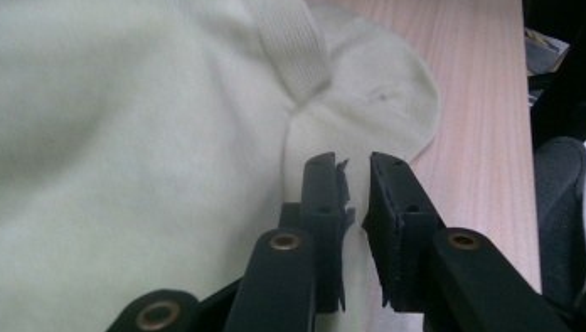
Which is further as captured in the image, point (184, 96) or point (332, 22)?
point (332, 22)

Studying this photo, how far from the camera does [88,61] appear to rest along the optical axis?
0.105 m

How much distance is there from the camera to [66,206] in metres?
0.087

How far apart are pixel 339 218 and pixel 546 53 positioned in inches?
49.95

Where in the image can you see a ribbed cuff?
(293, 41)

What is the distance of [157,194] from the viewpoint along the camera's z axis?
0.090m

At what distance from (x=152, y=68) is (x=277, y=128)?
3.9 cm

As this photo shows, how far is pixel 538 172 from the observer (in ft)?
0.675

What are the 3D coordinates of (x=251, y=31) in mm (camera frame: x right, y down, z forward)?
(-15, -49, 133)

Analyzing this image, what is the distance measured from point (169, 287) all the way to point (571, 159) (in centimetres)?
23.6

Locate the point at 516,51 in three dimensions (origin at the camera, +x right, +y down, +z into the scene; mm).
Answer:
(118, -60, 182)

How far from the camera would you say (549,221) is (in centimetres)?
19.7

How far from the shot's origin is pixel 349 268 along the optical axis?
95 millimetres

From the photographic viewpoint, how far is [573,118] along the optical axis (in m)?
0.309

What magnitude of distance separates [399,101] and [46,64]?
0.118 metres

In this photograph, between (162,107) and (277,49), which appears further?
(277,49)

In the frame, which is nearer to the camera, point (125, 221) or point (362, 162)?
point (125, 221)

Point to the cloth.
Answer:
[130,127]

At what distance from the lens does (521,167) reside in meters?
0.145
